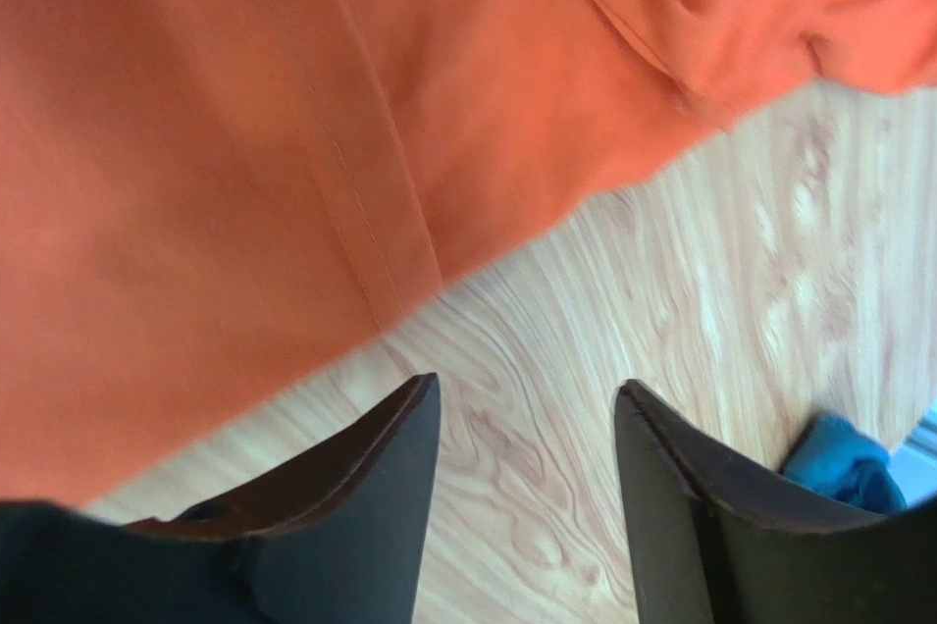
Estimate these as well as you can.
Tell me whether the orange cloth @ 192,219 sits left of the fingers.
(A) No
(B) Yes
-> (B)
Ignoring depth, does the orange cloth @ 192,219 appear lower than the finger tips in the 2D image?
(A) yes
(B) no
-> (B)
